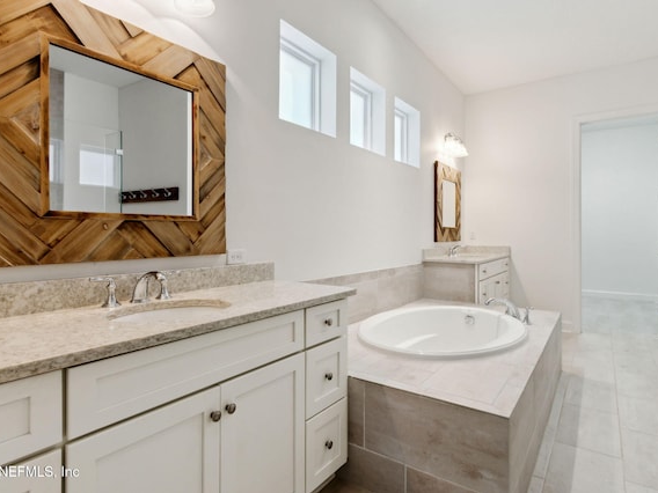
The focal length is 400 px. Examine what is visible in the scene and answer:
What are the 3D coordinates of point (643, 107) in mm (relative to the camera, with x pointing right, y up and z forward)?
(3047, 1353, 3897)

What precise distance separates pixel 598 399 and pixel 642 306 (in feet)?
13.1

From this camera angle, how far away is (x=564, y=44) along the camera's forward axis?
3588 mm

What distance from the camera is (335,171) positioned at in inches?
100

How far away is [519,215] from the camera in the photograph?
14.9ft

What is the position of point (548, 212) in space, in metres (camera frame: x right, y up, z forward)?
(2.39, 0.37, 4.36)

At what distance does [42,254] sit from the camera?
120cm

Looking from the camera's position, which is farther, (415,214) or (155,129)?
(415,214)

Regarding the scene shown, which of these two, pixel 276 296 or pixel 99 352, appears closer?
pixel 99 352

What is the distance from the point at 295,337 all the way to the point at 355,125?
2058 mm

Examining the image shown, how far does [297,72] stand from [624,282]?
6.19m

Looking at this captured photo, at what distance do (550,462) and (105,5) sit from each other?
268 centimetres

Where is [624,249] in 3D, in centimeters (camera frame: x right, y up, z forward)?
(450, -4, 611)

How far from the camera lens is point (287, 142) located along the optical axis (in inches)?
85.4

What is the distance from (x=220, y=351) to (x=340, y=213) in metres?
1.61

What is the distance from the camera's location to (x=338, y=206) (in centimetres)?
259

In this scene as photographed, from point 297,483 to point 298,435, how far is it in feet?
0.55

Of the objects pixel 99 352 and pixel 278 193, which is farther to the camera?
pixel 278 193

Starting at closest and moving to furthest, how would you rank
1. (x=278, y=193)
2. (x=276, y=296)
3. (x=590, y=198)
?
(x=276, y=296) < (x=278, y=193) < (x=590, y=198)

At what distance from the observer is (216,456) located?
3.62 feet

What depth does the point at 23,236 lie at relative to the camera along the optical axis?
117 centimetres

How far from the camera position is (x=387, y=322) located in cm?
275

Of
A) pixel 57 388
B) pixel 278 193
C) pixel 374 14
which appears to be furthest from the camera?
pixel 374 14
